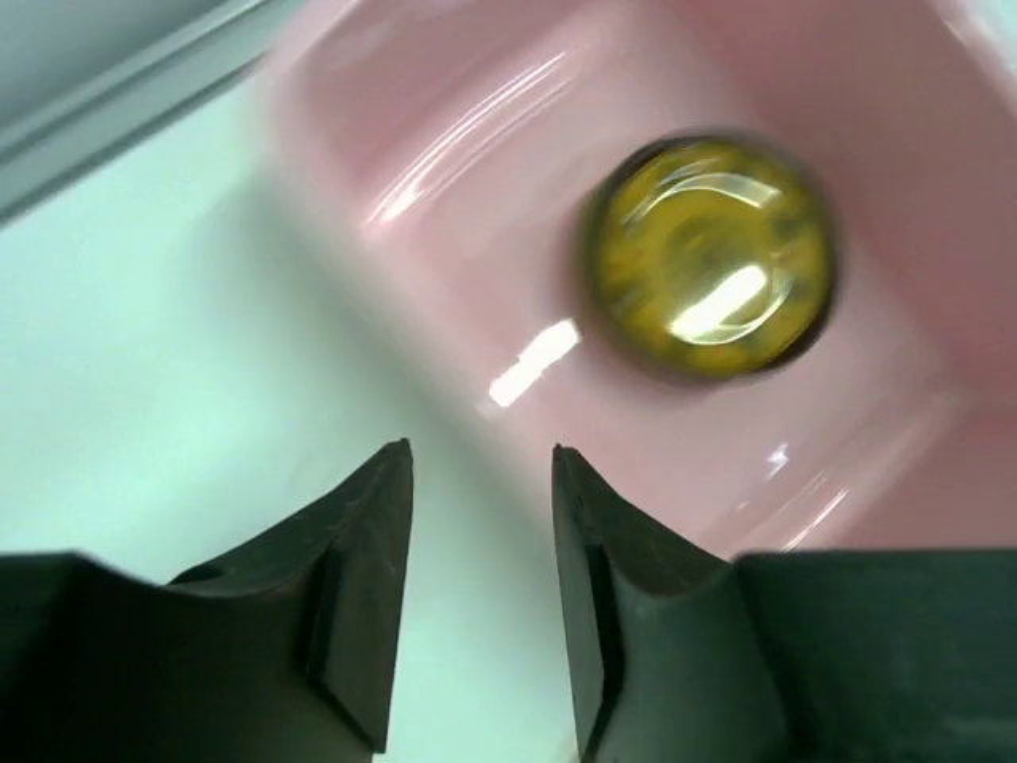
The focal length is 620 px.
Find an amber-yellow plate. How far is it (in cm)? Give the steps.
Position in the image: (711, 247)
Opposite edges: (583, 256), (835, 256)
Size in the image = 835 - 583 = 252 px
Actual size: about 14.9 cm
Depth = focal length * actual size / size in the image = 620 * 14.9 / 252 = 36.7 cm
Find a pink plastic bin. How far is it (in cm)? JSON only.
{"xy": [447, 131], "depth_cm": 39.3}
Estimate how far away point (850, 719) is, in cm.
3.0
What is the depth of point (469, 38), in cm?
34.4
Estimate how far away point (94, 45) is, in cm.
37.2
